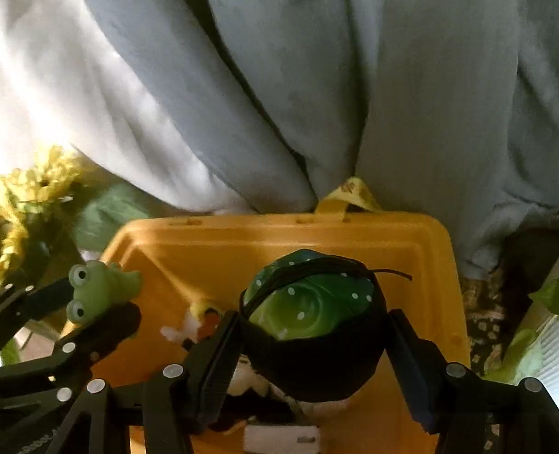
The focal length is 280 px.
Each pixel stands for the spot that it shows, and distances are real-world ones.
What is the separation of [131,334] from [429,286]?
17.9 centimetres

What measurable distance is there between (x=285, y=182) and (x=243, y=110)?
0.074 meters

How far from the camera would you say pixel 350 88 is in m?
0.176

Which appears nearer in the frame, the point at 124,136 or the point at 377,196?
the point at 377,196

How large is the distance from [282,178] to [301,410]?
191mm

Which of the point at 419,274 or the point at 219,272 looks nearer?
the point at 419,274

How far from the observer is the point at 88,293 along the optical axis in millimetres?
118

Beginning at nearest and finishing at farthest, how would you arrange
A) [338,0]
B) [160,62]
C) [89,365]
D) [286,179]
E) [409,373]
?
1. [409,373]
2. [89,365]
3. [338,0]
4. [160,62]
5. [286,179]

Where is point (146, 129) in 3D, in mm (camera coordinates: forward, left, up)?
(287, 156, 113)

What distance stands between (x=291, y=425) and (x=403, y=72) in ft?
0.714

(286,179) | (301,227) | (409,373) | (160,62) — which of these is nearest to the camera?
(409,373)

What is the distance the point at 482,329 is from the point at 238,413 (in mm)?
259

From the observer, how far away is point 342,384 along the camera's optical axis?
0.090 m

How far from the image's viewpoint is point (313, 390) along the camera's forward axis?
90 mm

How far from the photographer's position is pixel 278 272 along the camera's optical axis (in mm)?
101

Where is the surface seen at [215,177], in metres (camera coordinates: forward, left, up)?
(0.352, 0.082, 0.064)

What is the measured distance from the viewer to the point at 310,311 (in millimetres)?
86

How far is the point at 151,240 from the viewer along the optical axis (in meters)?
0.257

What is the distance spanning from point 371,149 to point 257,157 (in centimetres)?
9.1

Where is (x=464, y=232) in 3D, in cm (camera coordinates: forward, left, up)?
(20.1, -15.5, -0.3)

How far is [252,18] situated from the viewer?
0.451 feet

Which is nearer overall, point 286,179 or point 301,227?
point 301,227

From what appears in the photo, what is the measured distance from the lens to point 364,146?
0.581ft
